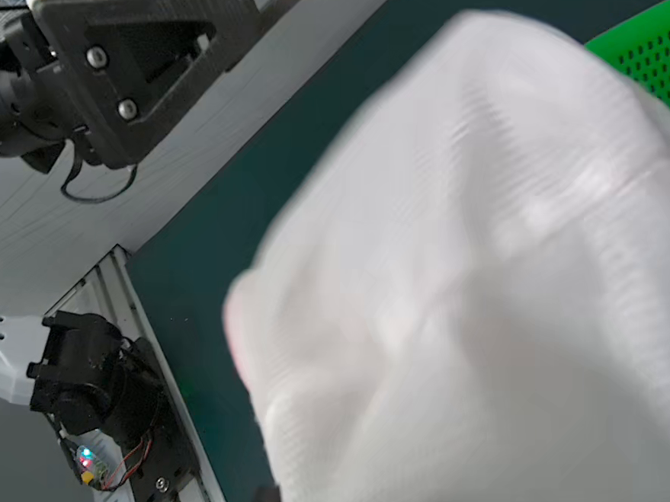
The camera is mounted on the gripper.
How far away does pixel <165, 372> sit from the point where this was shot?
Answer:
about 576 mm
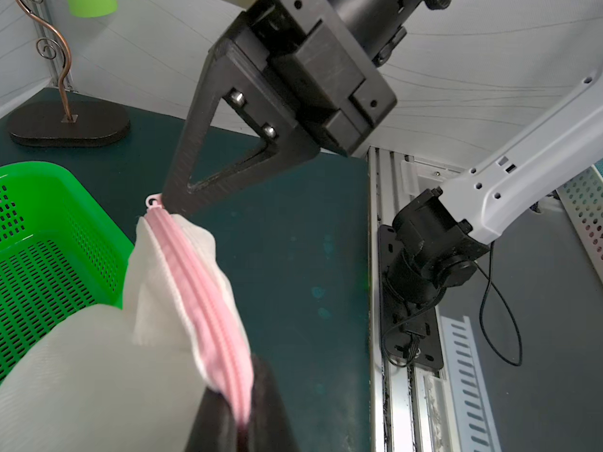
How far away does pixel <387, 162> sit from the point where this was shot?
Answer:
about 685 mm
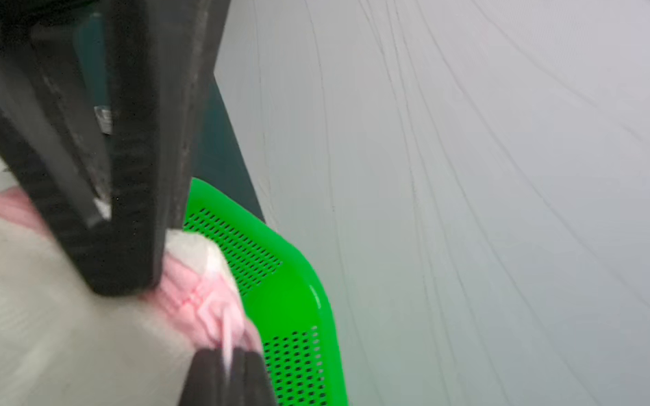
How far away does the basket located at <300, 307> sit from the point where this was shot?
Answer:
about 541 mm
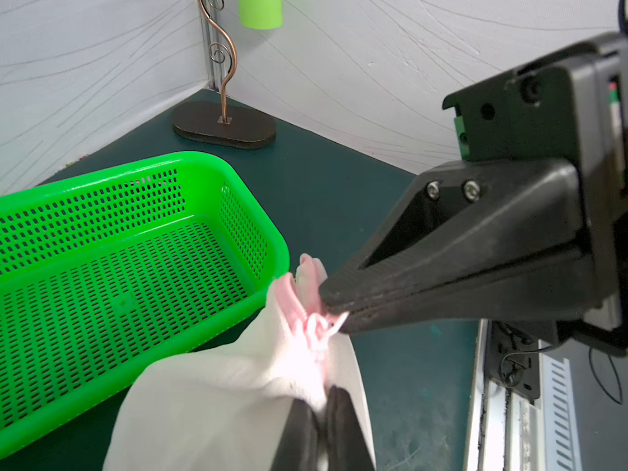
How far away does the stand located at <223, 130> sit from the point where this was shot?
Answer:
about 640 mm
